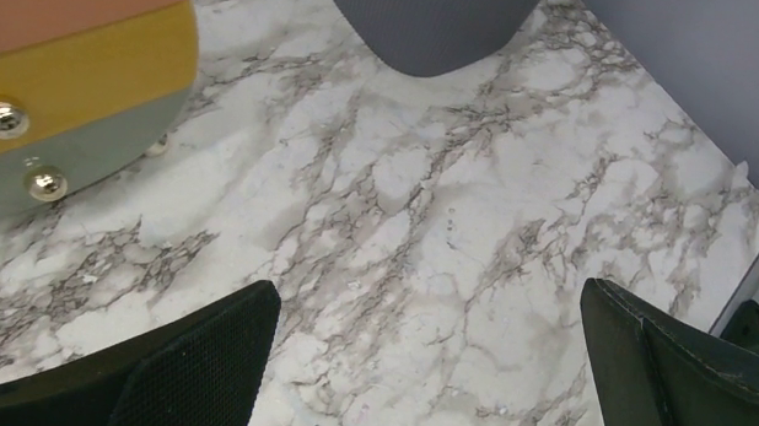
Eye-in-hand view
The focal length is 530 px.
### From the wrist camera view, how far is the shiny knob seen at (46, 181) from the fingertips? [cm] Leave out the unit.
32.0

